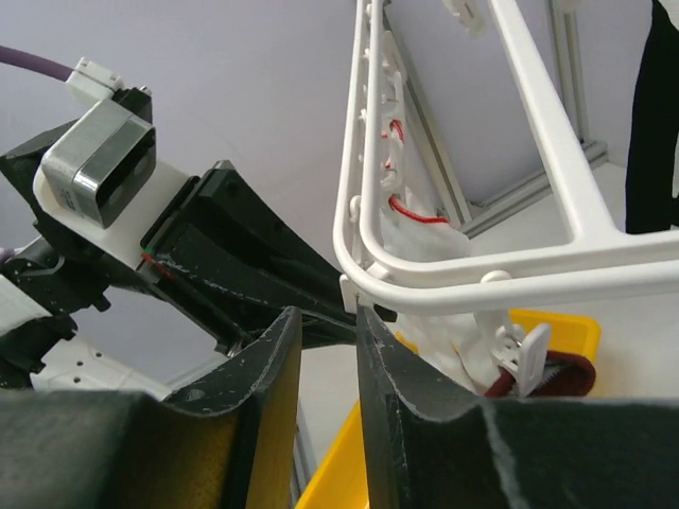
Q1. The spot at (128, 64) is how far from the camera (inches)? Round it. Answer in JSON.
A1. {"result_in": 22}

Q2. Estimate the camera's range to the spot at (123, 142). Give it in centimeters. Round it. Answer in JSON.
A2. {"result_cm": 17}

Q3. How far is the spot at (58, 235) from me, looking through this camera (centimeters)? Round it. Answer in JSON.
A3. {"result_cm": 26}

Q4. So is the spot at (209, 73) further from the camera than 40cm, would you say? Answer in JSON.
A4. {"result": true}

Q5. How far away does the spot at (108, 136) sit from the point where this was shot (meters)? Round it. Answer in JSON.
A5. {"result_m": 0.17}

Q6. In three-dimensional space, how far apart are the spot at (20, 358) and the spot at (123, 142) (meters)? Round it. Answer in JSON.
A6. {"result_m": 0.41}

